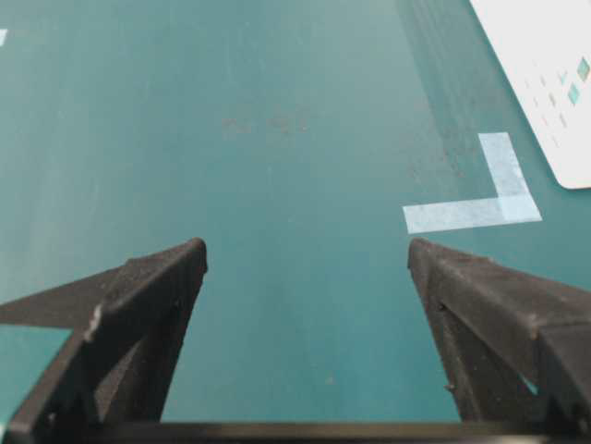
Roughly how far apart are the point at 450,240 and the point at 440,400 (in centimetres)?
8.8

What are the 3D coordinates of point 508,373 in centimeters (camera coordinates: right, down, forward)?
(4.4, 2.9, 12.1)

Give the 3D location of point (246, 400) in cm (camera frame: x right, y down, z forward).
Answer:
(-2.0, 7.5, 26.6)

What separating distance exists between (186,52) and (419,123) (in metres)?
0.160

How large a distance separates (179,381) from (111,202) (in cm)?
11.1

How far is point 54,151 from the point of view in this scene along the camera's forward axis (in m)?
0.346

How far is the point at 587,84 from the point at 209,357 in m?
0.229

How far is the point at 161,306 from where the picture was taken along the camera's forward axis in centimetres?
12.1

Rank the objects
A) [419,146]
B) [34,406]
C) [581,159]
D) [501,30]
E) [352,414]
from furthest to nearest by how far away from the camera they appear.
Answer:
[501,30]
[419,146]
[581,159]
[352,414]
[34,406]

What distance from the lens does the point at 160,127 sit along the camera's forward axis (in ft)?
1.179

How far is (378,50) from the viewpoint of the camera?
15.89 inches

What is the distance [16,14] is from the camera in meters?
0.418

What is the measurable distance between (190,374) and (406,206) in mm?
146

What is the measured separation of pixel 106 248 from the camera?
309mm

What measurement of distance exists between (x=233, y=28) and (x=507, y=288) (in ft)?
1.148

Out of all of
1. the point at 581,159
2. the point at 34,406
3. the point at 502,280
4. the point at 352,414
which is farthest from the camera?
the point at 581,159

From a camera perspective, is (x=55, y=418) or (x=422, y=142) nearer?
(x=55, y=418)

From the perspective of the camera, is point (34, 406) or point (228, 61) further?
point (228, 61)

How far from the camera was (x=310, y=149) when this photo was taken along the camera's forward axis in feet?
1.155

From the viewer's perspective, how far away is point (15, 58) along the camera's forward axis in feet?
1.285

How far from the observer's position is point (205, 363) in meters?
0.275

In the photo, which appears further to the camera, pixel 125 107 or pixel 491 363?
pixel 125 107

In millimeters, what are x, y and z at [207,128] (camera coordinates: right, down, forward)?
(-51, -62, 360)
